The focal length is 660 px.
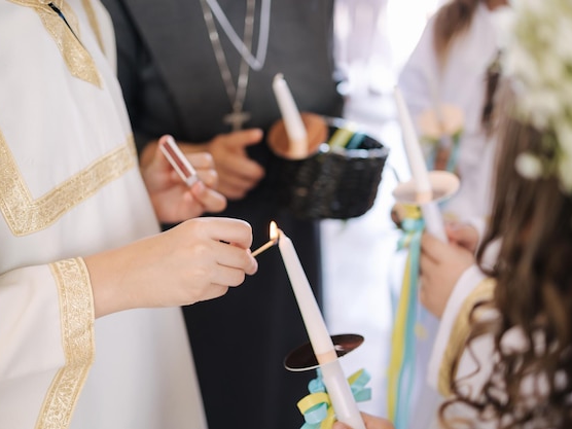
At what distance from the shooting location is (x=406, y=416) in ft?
4.07

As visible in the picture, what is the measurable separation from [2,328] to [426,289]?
25.7 inches

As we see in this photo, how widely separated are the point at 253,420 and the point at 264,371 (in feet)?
0.48

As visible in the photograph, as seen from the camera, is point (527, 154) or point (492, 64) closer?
point (527, 154)

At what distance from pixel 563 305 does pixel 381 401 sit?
1435mm

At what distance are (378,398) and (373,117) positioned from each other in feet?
7.45

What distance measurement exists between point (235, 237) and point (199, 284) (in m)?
0.07

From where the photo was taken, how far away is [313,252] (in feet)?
5.21

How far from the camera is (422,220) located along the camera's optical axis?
3.45ft

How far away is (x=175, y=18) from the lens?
52.8 inches

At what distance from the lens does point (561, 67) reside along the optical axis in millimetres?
564

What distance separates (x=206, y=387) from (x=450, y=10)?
1.10 metres

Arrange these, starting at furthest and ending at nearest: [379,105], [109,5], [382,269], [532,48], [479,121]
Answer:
[379,105], [382,269], [479,121], [109,5], [532,48]

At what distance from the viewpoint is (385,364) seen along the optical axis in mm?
2076

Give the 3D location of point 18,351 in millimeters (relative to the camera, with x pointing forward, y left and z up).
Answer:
(724, 295, -151)

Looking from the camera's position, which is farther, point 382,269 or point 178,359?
point 382,269

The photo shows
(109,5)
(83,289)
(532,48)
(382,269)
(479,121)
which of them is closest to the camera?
(532,48)

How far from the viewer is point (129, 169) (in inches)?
39.1

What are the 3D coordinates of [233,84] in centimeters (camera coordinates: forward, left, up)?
(143, 11, 28)

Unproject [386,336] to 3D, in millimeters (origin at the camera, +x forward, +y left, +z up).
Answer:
(2491, -377, -460)

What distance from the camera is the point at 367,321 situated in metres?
2.61

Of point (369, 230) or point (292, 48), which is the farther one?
point (369, 230)

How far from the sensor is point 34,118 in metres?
0.81
